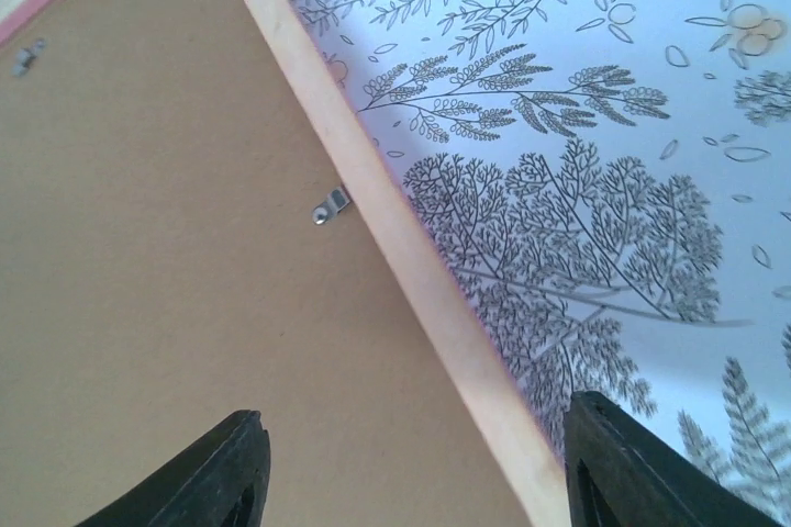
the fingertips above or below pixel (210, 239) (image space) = below
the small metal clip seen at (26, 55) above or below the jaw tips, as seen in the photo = above
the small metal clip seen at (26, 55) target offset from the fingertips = 0.20 m left, 0.07 m up, 0.19 m forward
